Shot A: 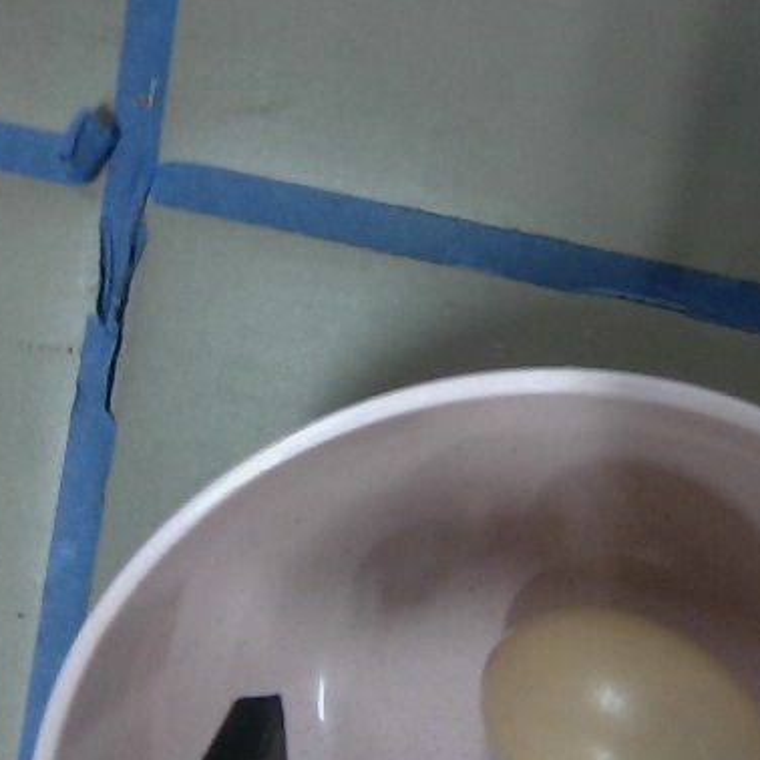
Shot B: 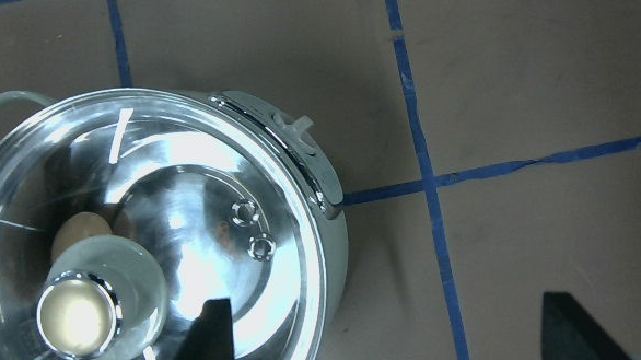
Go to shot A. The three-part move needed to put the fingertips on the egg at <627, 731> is 1.3 cm to the right, 0.6 cm down and 0.8 cm forward.
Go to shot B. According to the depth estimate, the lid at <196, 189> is 39.9 cm from the camera.
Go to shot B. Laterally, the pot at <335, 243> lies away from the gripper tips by 1.9 cm to the left.
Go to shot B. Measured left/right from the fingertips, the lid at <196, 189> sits 13.0 cm to the left.
